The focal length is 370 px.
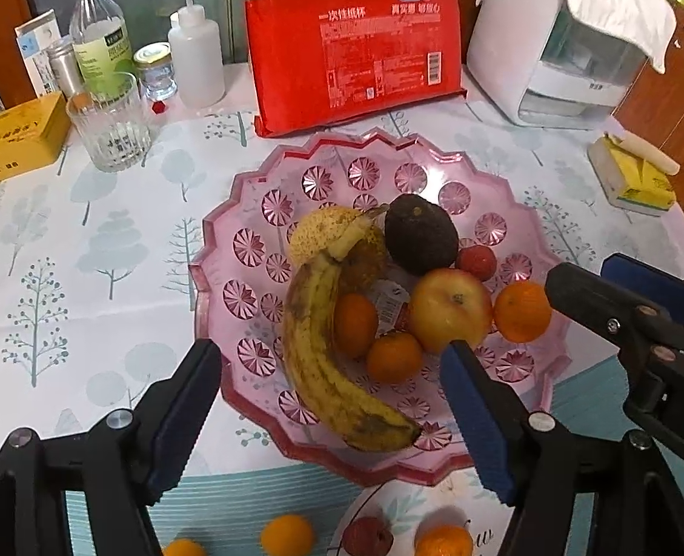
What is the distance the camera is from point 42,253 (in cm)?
28.6

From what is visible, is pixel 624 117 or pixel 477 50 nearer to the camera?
pixel 477 50

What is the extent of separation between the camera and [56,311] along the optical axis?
26.2 centimetres

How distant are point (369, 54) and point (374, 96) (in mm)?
50

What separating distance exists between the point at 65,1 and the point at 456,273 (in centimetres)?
60.1

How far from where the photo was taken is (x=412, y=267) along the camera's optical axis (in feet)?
0.919

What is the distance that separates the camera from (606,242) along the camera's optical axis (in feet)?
1.234

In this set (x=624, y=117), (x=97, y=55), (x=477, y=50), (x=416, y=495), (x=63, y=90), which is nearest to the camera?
(x=416, y=495)

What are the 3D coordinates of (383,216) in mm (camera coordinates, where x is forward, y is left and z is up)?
(282, -32, 47)

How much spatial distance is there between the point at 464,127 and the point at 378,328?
305 millimetres

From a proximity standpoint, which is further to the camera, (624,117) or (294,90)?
(624,117)

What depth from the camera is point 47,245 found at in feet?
0.953

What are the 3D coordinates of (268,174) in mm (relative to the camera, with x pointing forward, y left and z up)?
(279, 58, 80)

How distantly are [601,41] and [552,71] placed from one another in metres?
0.110

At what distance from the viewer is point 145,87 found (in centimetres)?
40.3

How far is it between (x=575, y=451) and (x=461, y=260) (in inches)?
8.90

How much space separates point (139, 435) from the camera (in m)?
0.072

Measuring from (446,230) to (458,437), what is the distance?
0.148 metres

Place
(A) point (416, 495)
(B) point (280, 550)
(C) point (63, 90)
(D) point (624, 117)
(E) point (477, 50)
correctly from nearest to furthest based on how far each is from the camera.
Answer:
(B) point (280, 550)
(A) point (416, 495)
(C) point (63, 90)
(E) point (477, 50)
(D) point (624, 117)

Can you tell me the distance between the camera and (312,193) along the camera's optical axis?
1.003 feet

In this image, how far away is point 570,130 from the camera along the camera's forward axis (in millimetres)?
482

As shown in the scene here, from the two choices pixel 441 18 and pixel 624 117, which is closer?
pixel 441 18

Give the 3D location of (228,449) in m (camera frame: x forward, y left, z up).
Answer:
(0.238, 0.079, -0.124)
